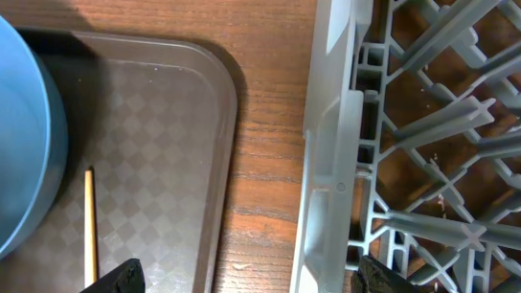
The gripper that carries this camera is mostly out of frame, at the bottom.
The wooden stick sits 18 cm from the gripper's fingertips.
